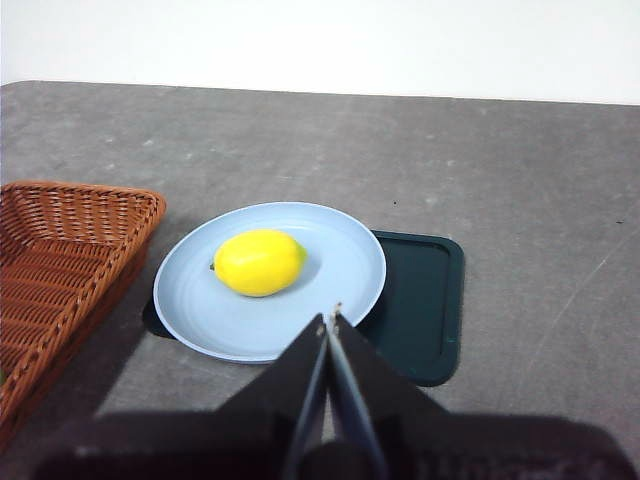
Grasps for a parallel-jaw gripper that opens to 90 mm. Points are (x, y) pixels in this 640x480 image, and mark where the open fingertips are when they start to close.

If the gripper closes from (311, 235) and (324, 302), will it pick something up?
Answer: No

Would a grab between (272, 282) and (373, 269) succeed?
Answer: No

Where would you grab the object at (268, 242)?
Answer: [[211, 276], [313, 257]]

